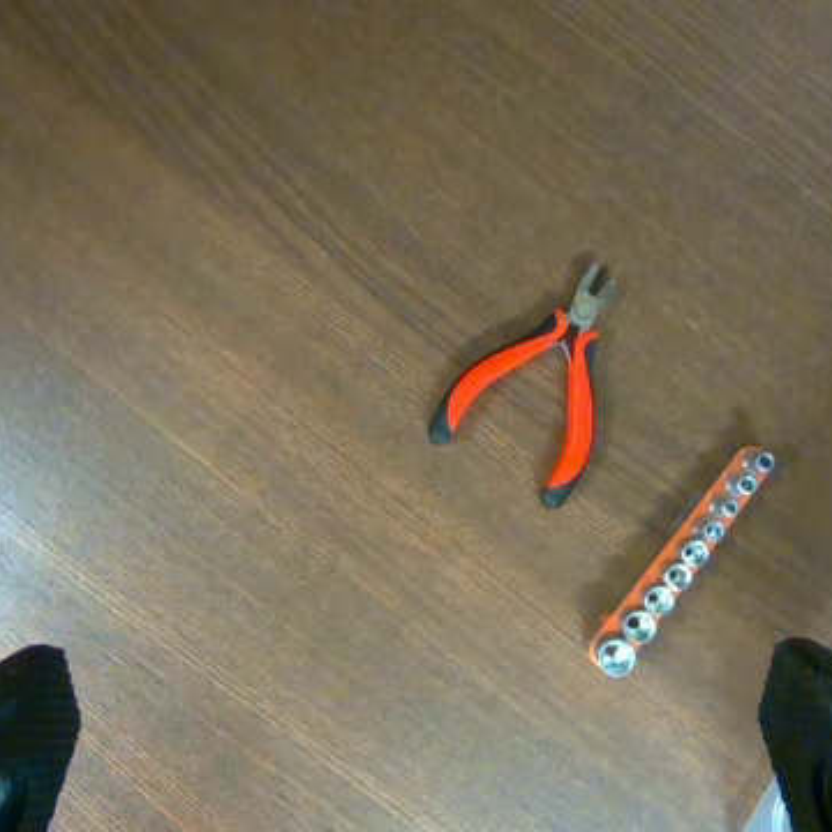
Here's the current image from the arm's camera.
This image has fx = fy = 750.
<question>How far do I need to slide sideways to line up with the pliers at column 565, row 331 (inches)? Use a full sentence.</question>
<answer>The lateral shift required before the jaws line up with the pliers at column 565, row 331 is 2.5 inches right.</answer>
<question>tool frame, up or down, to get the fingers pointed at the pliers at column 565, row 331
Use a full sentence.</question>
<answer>In gripper coordinates, the vertical direction toward the pliers at column 565, row 331 is down.</answer>
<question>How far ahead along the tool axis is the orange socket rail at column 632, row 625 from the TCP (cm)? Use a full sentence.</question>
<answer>For the fingertips to be even with the orange socket rail at column 632, row 625, the arm must advance 18.4 centimeters.</answer>
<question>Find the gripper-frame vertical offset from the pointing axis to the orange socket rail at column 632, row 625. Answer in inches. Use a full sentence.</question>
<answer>For the arm to point straight at the orange socket rail at column 632, row 625, its up/down shift in the gripper's frame is 6.0 inches down.</answer>
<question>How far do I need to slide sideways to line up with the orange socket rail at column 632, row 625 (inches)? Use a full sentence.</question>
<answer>The sideways correction needed to align the end effector with the orange socket rail at column 632, row 625 is 3.5 inches right.</answer>
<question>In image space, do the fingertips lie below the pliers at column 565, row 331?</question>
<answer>Yes.</answer>
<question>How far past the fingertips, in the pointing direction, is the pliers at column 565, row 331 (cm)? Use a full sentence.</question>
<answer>The gripper's remaining advance to be level with the pliers at column 565, row 331 is 25.4 centimeters.</answer>
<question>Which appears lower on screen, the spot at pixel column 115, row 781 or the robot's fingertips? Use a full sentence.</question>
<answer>In the image, the spot at pixel column 115, row 781 appears lower than the robot's fingertips.</answer>
